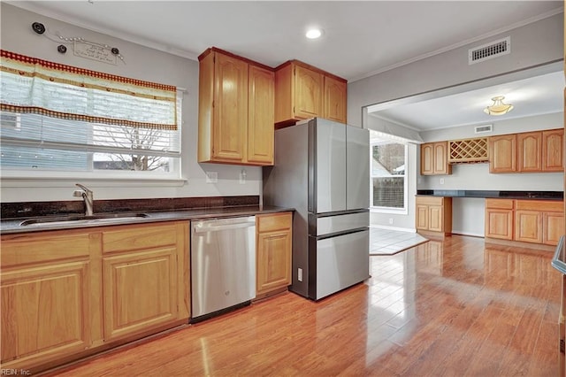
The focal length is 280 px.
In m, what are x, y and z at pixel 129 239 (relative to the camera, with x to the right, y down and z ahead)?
(-1.08, 0.36, 1.94)

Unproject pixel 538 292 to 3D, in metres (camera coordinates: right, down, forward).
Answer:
(2.72, 1.11, 2.96)

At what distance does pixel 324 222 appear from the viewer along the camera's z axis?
2787 millimetres

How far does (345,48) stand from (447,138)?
15.7 feet

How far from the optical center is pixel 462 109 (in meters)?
4.88

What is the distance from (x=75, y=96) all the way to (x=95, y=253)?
1337 millimetres

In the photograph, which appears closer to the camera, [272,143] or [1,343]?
[1,343]

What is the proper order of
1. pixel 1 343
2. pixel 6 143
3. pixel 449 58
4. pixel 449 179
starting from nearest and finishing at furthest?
pixel 1 343, pixel 6 143, pixel 449 58, pixel 449 179

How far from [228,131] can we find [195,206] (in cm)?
85

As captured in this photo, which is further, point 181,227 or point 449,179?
point 449,179

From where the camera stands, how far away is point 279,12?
2.15 meters

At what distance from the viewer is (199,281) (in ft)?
7.50

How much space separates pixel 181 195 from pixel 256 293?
1.21 metres

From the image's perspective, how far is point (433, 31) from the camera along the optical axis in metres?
2.38

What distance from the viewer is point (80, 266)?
1.76 meters

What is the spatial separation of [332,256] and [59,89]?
111 inches

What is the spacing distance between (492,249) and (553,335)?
330cm

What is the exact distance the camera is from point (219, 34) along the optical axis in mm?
2443

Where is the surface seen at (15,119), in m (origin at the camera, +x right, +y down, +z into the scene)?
(-1.98, -0.51, 2.05)

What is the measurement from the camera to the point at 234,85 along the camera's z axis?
2818mm

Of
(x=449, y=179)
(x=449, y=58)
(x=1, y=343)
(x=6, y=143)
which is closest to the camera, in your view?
(x=1, y=343)

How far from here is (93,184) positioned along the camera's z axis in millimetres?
2309
